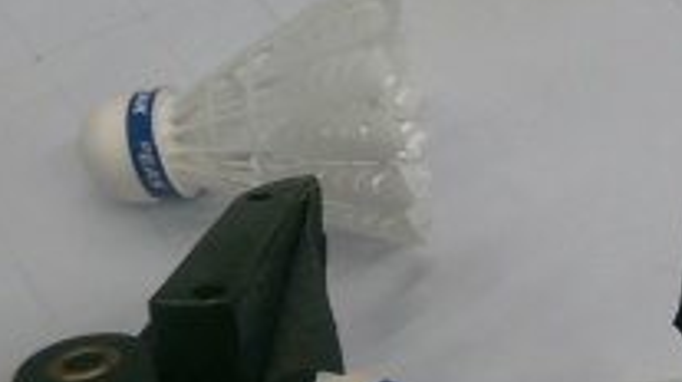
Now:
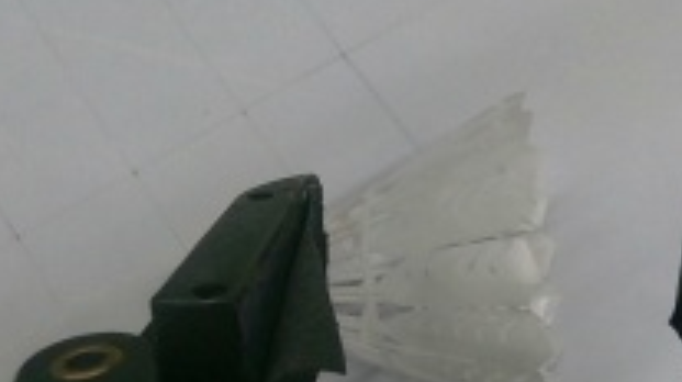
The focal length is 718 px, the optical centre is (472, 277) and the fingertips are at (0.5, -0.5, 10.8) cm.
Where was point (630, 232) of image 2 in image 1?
[495, 127]
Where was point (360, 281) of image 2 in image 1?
[239, 135]
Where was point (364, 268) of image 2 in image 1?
[240, 125]
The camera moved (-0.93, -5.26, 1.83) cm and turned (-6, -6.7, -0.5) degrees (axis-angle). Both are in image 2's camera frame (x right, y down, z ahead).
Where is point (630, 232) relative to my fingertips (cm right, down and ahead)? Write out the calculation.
Same point in image 1: (495, 127)
Lens distortion: small
Corrected for the turn = (495, 127) rotated by (6, 6.7, 0.5) degrees = (583, 45)
Parallax in y = 45 - 232 = -187 px
Pixels from centre = 45 - 277 = -232 px
Depth = (focal length · move down - pixels from centre · move ahead) / parallax = (718 · (-5.26) - (-232) · 1.83) / (-187) = (-3776.68 - (-424.56)) / (-187) = -3352.12 / (-187) = 17.9 cm
Right of the camera = (x - centre x) · depth / focal length = (630 - 472) · 17.9 / 718 = 3.9 cm
Down from the camera = (y - centre y) · depth / focal length = (232 - 277) · 17.9 / 718 = -1.1 cm
From the fingertips = (right, down, depth) - fingertips = (3.9, -1.1, 17.9) - (0.5, -0.5, 10.8) = (3.4, -0.6, 7.1) cm
Would the fingertips close on that exact spot? no
